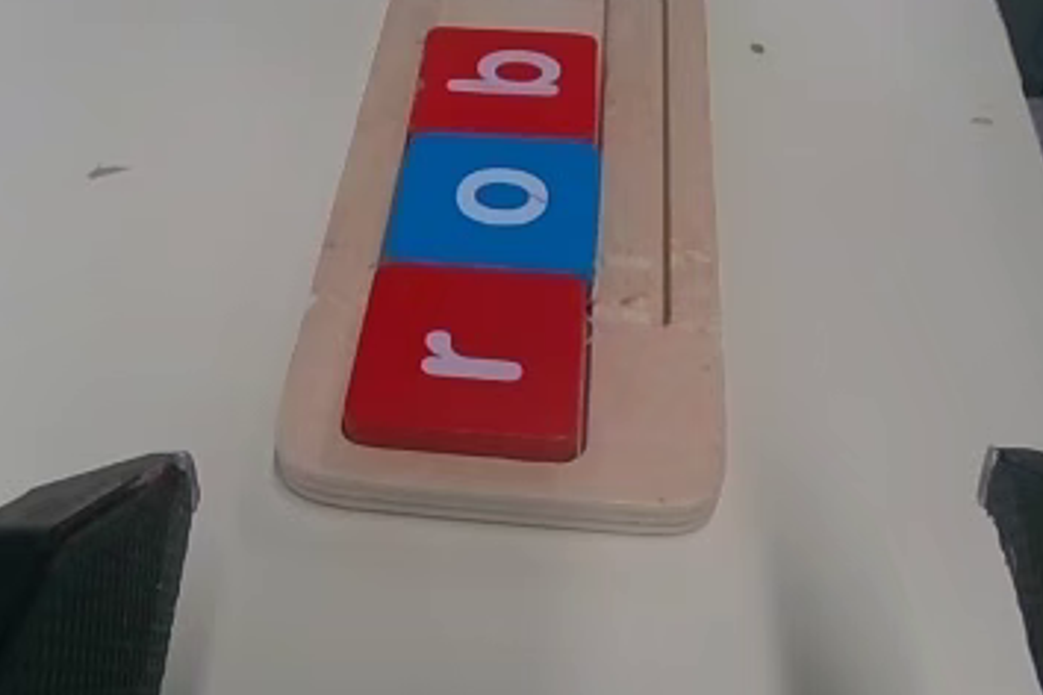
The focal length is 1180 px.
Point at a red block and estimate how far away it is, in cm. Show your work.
Pixel: (475, 357)
Edge pixels: (357, 352), (584, 370)
Span in the image = √((584 − 357)² + (370 − 352)²) = 228 px
Physical span ≈ 3.2 cm
Distance = focal length × physical span ÷ span in the image = 1180 × 3.2 ÷ 228 = 16.6 cm
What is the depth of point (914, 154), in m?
0.218
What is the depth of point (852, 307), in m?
0.191
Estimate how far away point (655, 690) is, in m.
0.146
